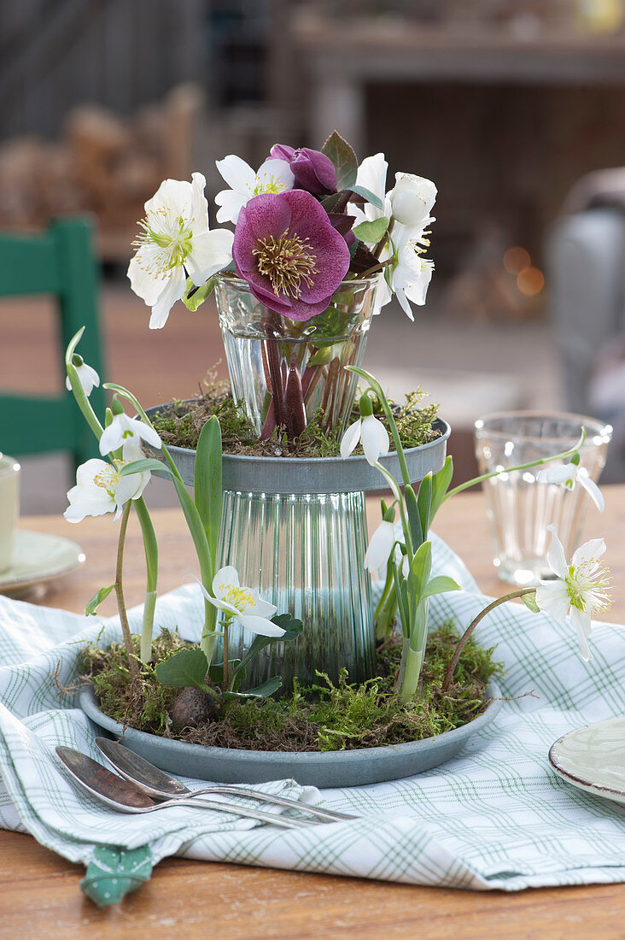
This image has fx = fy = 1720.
the spot at pixel <166, 232> distance to camera: 36.2 in
the dried moss clump seen at <311, 703> depth: 38.5 in
distance between the dried moss clump seen at <311, 703> and the ribbed glass vase seen at <302, 579>: 2.8 in
